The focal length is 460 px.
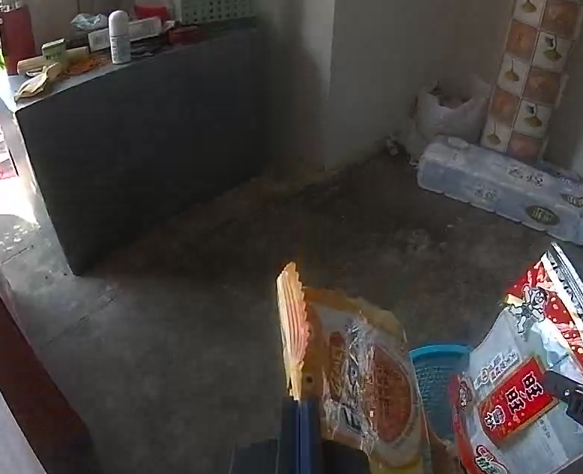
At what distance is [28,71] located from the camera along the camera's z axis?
0.802 m

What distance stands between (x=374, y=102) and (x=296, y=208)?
1.295 feet

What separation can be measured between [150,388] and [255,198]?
566 mm

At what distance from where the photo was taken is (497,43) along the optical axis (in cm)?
126.2

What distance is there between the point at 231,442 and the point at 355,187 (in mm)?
743

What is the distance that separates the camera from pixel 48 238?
1003 millimetres

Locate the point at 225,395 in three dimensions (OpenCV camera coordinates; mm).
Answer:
(-110, 260, 728)

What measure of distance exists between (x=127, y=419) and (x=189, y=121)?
621 mm

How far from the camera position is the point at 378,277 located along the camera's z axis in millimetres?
944

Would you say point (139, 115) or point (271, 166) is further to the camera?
point (271, 166)

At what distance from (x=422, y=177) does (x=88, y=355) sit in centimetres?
90.8

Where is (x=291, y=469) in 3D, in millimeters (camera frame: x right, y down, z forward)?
(0, 43, 78)

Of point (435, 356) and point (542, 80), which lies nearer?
point (435, 356)

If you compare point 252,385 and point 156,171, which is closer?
point 252,385

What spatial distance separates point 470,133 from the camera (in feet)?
4.103

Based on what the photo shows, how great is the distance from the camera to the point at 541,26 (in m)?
0.941

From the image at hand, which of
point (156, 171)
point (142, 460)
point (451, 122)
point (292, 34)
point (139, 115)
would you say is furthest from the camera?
point (451, 122)

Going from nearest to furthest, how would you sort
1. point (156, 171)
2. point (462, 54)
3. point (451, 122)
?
point (156, 171)
point (451, 122)
point (462, 54)

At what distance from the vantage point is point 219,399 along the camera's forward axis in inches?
28.43

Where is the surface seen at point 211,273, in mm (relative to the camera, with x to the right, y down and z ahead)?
(-165, 73, 945)

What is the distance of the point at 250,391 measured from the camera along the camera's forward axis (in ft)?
2.407

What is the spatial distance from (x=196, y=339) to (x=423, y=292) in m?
0.459

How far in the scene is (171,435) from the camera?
0.666 metres
